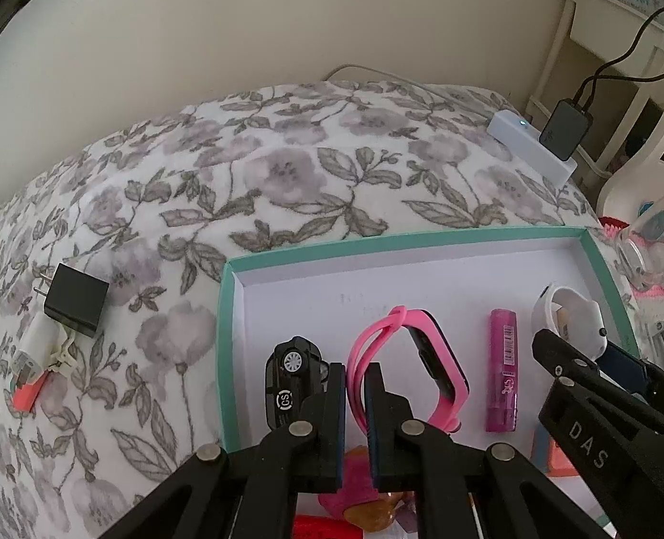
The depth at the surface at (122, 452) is fourteen centimetres.
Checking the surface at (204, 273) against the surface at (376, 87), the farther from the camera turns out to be the surface at (376, 87).
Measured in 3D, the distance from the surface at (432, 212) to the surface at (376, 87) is twenty-four centimetres.
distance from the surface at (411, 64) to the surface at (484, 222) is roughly thirty-two centimetres
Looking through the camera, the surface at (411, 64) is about thirty-seven centimetres away.
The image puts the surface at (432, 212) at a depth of twenty-three centimetres.
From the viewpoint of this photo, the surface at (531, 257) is twenty centimetres away.
